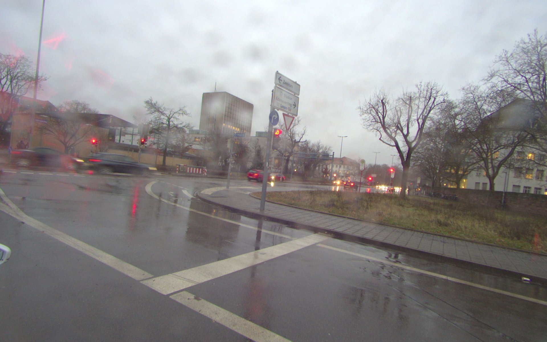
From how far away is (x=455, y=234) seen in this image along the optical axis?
382 inches

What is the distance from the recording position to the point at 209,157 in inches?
3089

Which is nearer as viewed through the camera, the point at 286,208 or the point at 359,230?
the point at 359,230

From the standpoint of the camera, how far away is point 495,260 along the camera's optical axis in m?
7.25

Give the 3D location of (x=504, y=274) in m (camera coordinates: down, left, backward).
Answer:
(2.13, -5.30, -6.47)

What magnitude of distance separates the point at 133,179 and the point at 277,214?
10.9 metres

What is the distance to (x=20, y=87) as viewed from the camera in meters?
10.2

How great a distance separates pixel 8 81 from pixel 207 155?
6840 cm

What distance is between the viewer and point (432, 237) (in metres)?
9.28

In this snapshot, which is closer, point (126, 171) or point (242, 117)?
point (242, 117)

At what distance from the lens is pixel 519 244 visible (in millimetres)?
9106

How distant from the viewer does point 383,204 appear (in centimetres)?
1619

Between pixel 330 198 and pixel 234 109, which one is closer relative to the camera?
pixel 234 109

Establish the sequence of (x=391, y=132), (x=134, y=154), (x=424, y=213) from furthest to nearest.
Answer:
1. (x=134, y=154)
2. (x=391, y=132)
3. (x=424, y=213)

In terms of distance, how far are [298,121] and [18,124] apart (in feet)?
41.2

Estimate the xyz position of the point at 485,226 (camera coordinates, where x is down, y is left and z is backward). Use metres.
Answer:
(2.00, -9.16, -12.23)

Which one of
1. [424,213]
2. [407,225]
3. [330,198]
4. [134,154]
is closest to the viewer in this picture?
[407,225]

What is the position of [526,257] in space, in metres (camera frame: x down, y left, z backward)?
(2.12, -7.08, -7.91)

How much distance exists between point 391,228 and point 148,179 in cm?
1547

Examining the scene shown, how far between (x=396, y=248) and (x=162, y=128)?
54554mm

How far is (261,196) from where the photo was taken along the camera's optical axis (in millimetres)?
15573

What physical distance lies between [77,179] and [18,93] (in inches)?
167

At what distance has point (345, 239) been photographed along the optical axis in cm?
836
